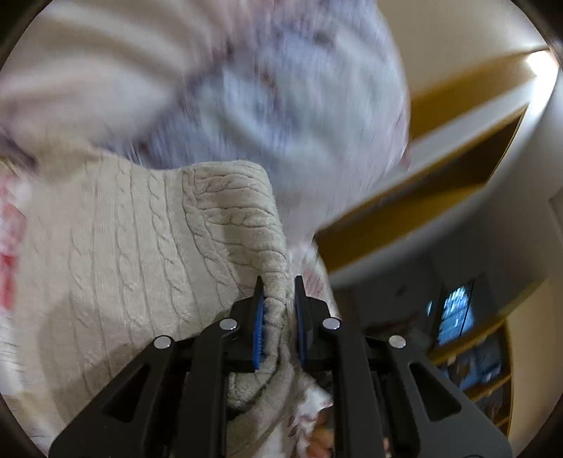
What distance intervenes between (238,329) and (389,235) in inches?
67.72

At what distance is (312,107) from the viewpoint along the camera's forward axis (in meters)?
0.22

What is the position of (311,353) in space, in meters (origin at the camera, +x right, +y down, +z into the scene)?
(0.011, 0.042, 0.065)

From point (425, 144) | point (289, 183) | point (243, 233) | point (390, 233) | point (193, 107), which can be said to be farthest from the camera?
point (390, 233)

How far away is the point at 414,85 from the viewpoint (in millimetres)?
314

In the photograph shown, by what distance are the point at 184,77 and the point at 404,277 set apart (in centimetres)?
403.6

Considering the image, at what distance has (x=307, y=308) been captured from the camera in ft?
0.28

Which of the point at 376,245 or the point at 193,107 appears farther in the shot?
the point at 376,245

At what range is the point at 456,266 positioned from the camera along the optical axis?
281.8 centimetres

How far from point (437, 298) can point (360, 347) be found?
13.835 feet

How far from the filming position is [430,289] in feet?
10.04

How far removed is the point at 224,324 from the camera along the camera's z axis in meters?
0.07

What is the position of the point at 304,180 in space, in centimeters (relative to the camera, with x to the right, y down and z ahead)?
(3.4, -7.1, 29.7)

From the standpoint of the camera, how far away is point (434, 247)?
120.86 inches

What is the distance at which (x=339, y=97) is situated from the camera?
0.22 meters

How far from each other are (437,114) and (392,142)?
259 millimetres

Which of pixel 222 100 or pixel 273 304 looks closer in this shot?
pixel 273 304

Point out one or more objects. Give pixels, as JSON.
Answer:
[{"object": "cream cable-knit", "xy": [148, 240]}]
